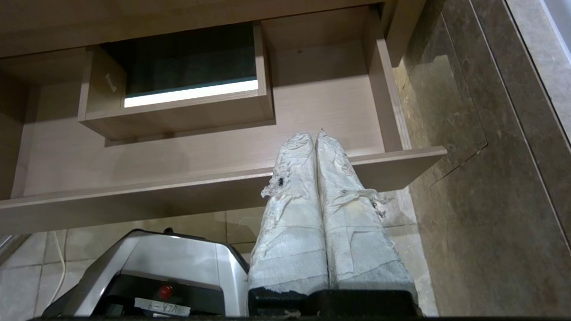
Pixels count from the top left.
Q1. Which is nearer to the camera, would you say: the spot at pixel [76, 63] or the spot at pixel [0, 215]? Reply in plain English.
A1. Between the spot at pixel [0, 215] and the spot at pixel [76, 63], the nearer to the camera turns out to be the spot at pixel [0, 215].

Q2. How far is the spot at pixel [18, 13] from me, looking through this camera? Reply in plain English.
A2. From where the picture was taken, the spot at pixel [18, 13] is about 56.1 cm away.

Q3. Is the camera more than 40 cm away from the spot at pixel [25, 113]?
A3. Yes

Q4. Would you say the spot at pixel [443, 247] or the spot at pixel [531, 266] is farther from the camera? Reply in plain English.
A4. In terms of distance to the camera, between the spot at pixel [443, 247] and the spot at pixel [531, 266] the larger belongs to the spot at pixel [443, 247].

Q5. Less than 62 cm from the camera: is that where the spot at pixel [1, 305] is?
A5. No

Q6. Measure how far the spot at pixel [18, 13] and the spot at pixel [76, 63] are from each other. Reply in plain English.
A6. The direct distance between the spot at pixel [18, 13] and the spot at pixel [76, 63] works out to 21.4 cm.

